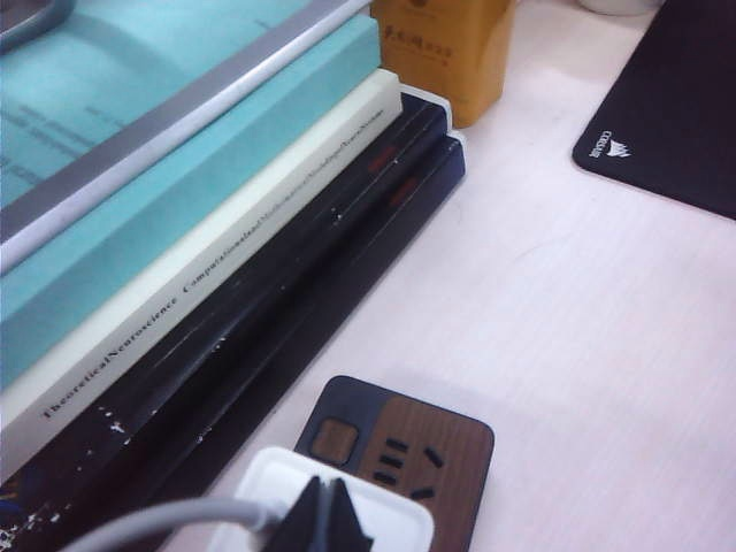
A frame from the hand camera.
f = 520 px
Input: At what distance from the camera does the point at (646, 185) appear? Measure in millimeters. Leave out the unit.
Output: 316
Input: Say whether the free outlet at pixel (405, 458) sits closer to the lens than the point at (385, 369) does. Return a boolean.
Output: true
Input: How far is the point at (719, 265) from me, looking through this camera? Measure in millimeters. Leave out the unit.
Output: 280
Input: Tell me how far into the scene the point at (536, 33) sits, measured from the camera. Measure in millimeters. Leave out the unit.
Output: 433
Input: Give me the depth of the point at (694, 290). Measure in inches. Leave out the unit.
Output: 10.7
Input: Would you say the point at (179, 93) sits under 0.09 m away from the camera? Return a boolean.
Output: false
